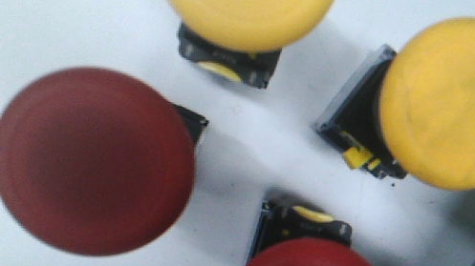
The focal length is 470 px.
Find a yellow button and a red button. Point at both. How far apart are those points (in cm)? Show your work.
Yellow button: pixel (462, 92), depth ≈ 10.3 cm
Red button: pixel (97, 151), depth ≈ 9.3 cm
Offset in the image plane ≈ 7.7 cm
Depth offset = 10.3 − 9.3 = 1.0 cm
Total distance = √(offset in the image plane² + depth offset²) = √(7.7² + 1.0²) = 7.8 cm
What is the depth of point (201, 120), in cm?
14.5
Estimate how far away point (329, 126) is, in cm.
15.2
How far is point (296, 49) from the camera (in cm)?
16.9
